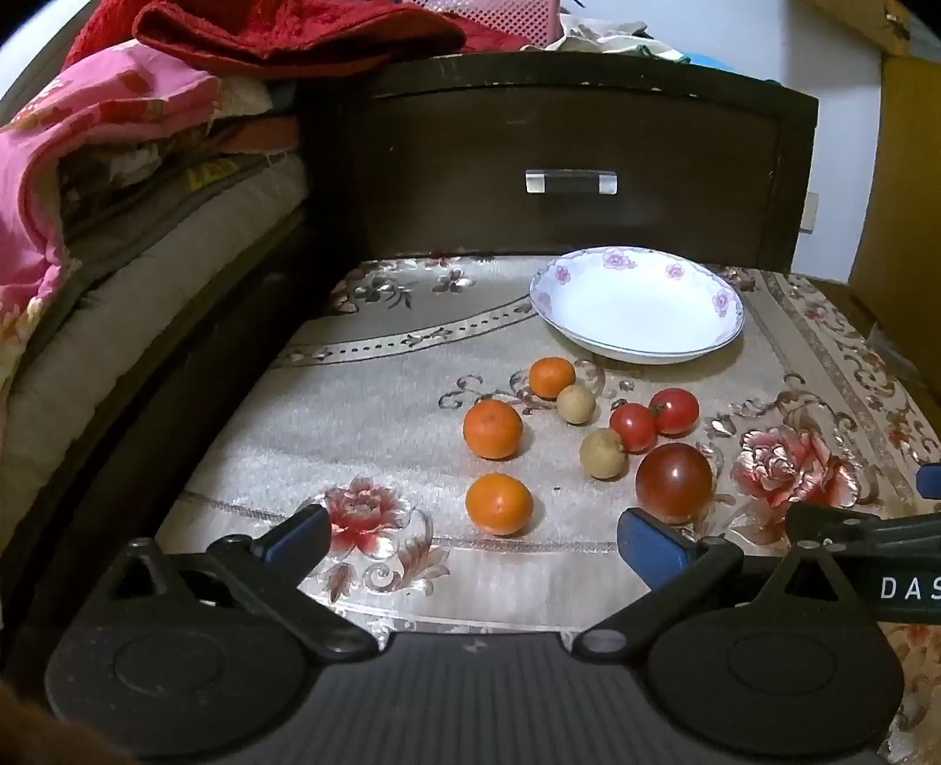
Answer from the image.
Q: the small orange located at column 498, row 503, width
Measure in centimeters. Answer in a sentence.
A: The physical width of the small orange located at column 498, row 503 comes out to 3.3 cm.
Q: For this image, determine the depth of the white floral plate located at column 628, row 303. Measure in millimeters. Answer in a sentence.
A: The z-distance from the camera to the white floral plate located at column 628, row 303 is 365 mm.
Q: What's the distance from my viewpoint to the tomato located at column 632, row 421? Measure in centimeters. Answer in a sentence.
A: From where the picture was taken, the tomato located at column 632, row 421 is about 24.4 cm away.
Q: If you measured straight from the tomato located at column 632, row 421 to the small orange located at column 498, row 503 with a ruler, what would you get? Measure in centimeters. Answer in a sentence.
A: The Euclidean distance from the tomato located at column 632, row 421 to the small orange located at column 498, row 503 measures 9.7 cm.
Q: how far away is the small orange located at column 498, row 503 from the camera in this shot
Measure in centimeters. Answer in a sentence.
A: From the viewpoint of this photo, the small orange located at column 498, row 503 is 20.7 cm away.
